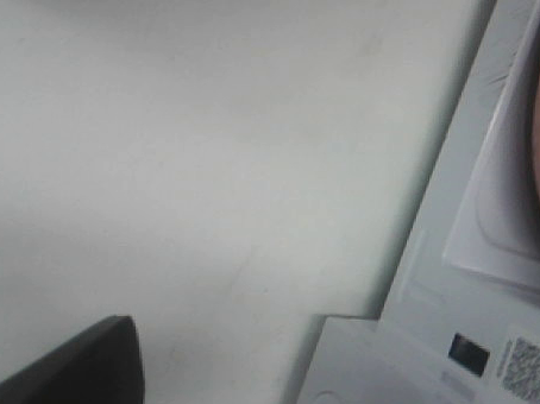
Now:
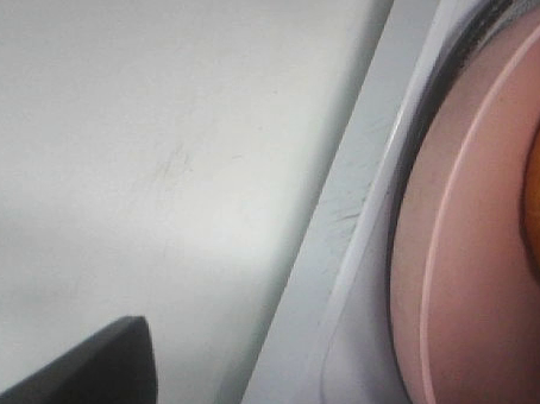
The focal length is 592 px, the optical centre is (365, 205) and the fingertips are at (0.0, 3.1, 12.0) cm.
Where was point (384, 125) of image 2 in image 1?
[525, 10]
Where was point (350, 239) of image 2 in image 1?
[500, 95]
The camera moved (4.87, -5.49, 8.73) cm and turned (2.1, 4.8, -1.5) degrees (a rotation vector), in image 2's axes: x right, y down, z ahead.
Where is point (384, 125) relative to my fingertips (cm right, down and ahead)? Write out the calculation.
Same point in image 1: (525, 10)
Lens distortion: small
Without the rotation = (525, 10) rotated by (-2.1, -4.8, 1.5) degrees = (476, 41)
Shift in x = 476 − 384 = 92 px
Pixels from centre = 476 − 365 = 111 px
Depth = (focal length × move right − pixels from centre × move ahead) ÷ shift = (592 × 4.87 − 111 × 8.73) ÷ 92 = (2883.04 − 969.03) ÷ 92 = 1914.01 ÷ 92 = 20.8 cm
Right of the camera = (x − centre x) × depth ÷ focal length = (384 − 365) × 20.8 ÷ 592 = 0.7 cm
Down from the camera = (y − centre y) × depth ÷ focal length = (125 − 205) × 20.8 ÷ 592 = -2.8 cm
From the fingertips = (right, down, depth) − fingertips = (0.7, -2.8, 20.8) − (0.0, 3.1, 12.0) = (0.7, -5.9, 8.8) cm
Would closing now pinch that exact spot? no
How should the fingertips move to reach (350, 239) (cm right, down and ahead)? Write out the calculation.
Same point in image 1: (500, 95)
Lens distortion: small
Without the rotation = (500, 95) rotated by (-2.1, -4.8, 1.5) degrees = (451, 122)
Shift in y = 122 − 239 = -117 px
Pixels from centre = 122 − 205 = -83 px
Depth = (focal length × move down − pixels from centre × move ahead) ÷ shift = (592 × (-5.49) − (-83) × 8.73) ÷ (-117) = (-3250.08 − (-724.59)) ÷ (-117) = -2525.49 ÷ (-117) = 21.6 cm
Right of the camera = (x − centre x) × depth ÷ focal length = (350 − 365) × 21.6 ÷ 592 = -0.5 cm
Down from the camera = (y − centre y) × depth ÷ focal length = (239 − 205) × 21.6 ÷ 592 = 1.2 cm
From the fingertips = (right, down, depth) − fingertips = (-0.5, 1.2, 21.6) − (0.0, 3.1, 12.0) = (-0.5, -1.9, 9.6) cm
Would closing now pinch that exact spot? no
